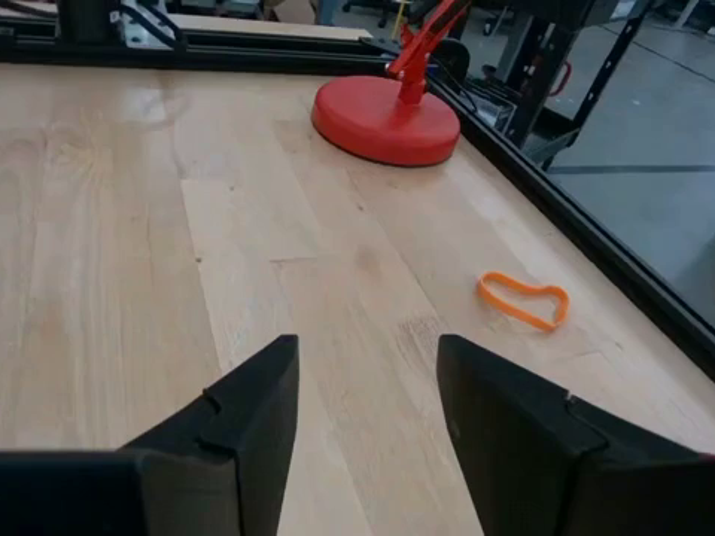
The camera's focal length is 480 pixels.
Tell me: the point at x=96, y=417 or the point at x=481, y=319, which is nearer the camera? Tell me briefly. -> The point at x=96, y=417 is in front.
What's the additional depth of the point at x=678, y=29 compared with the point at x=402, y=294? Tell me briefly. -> Something like 517.9 cm.
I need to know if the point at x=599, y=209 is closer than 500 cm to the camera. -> Yes
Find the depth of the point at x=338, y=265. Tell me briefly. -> 32.4 cm.
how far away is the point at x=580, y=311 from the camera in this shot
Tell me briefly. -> It's 34.4 cm away.
